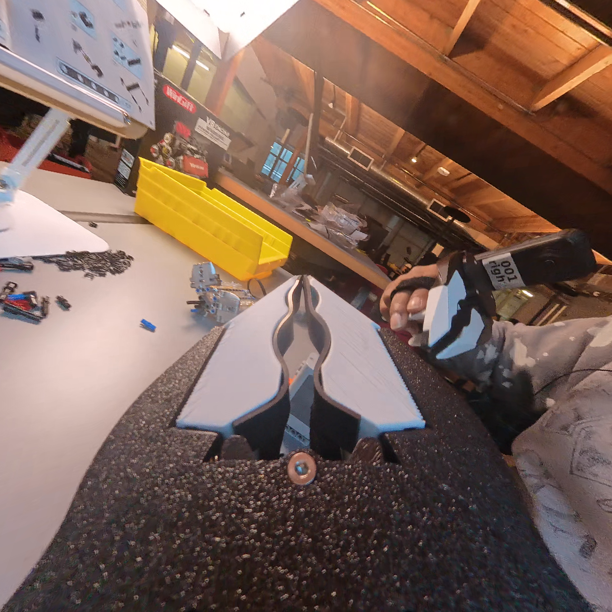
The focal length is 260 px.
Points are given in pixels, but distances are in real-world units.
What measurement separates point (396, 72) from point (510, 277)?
14.527ft

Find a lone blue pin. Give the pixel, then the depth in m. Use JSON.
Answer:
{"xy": [148, 324], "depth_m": 0.268}

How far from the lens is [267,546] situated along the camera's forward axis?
0.042 metres

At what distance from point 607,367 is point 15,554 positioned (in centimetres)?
50.0

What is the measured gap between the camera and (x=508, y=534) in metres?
0.047

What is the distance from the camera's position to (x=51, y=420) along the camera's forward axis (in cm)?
16.1

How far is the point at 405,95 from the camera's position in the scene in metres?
3.455

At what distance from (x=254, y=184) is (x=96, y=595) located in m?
1.177

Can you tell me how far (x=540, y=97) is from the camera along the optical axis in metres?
2.903

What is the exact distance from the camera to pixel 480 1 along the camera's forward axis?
257.7 cm

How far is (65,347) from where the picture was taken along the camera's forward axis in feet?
0.674

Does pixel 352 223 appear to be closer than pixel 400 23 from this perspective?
Yes

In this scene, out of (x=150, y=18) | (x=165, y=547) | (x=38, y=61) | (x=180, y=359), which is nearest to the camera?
(x=165, y=547)

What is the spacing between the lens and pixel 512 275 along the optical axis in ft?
0.887

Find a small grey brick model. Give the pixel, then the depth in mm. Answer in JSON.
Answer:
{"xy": [215, 298], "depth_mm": 327}

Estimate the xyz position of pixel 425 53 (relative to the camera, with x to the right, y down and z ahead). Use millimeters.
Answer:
(1441, -3053, 3099)

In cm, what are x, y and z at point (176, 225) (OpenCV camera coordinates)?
(-25.5, -15.9, 50.6)

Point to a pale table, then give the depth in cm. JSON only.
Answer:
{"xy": [83, 357], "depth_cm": 20.5}

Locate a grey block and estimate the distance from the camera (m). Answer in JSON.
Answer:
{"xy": [302, 392], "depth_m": 0.232}

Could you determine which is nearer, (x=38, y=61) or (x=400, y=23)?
(x=38, y=61)

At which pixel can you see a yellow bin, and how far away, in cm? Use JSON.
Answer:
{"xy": [212, 225], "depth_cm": 48.5}

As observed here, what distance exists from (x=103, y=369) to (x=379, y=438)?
232 mm
